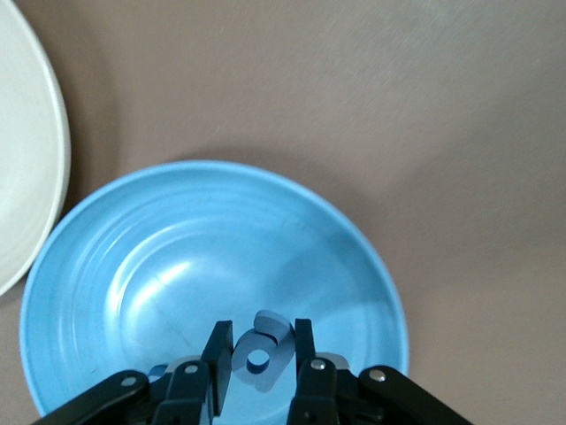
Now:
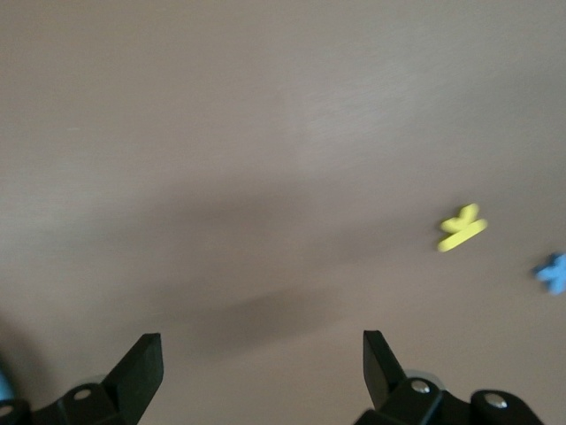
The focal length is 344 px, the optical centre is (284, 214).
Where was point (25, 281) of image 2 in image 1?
[323, 82]
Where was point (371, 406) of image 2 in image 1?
on the gripper
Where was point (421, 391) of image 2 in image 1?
on the gripper
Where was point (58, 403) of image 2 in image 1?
on the gripper
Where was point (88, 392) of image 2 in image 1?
on the gripper
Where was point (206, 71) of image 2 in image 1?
out of view
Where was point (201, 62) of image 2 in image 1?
out of view
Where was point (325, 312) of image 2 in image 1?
out of view
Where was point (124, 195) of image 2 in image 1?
out of view
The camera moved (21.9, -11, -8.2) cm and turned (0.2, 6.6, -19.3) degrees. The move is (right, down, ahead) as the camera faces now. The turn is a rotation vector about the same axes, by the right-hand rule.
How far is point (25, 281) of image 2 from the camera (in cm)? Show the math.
Same point in image 1: (323, 82)
Lens distortion: small
Corrected for the turn = (323, 82) rotated by (-0.2, -6.6, 19.3) degrees = (324, 99)
Shift in x = 324 - 25 = 299 px
Pixels from centre = 324 - 284 = 40 px
Depth = (focal length * move right - pixels from centre * move ahead) / shift = (344 * 21.9 - 40 * (-8.2)) / 299 = (7533.6 - (-328)) / 299 = 7861.6 / 299 = 26.3 cm
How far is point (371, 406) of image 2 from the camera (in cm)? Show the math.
Same point in image 1: it moves with the camera, so can't triangulate
Estimated depth: about 27.6 cm
